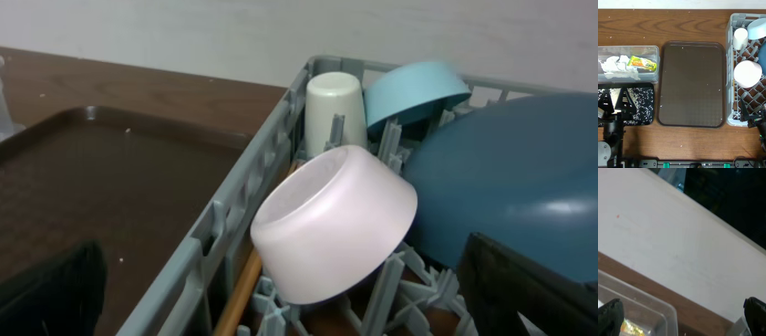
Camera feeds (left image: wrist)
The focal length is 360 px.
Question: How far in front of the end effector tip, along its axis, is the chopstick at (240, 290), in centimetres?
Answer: 10.4 centimetres

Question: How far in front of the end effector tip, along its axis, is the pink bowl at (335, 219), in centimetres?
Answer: 9.3 centimetres

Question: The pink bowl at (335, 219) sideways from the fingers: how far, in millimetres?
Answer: right 33 millimetres

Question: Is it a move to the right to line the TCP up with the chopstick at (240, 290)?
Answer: no

